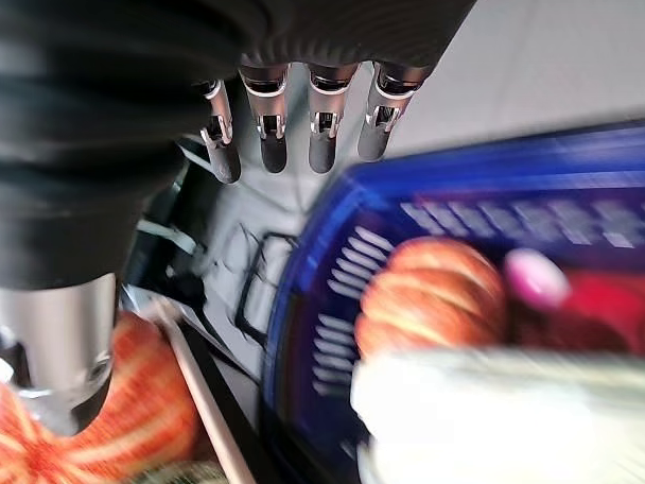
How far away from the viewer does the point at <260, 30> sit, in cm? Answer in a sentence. In camera coordinates, the point at <260, 30> has a depth of 6.3 cm.
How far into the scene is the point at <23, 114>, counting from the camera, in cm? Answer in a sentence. Looking through the camera, the point at <23, 114> is about 3.9 cm away.
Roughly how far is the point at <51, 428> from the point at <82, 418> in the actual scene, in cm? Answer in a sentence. The direct distance between the point at <51, 428> and the point at <82, 418> works out to 0.7 cm.
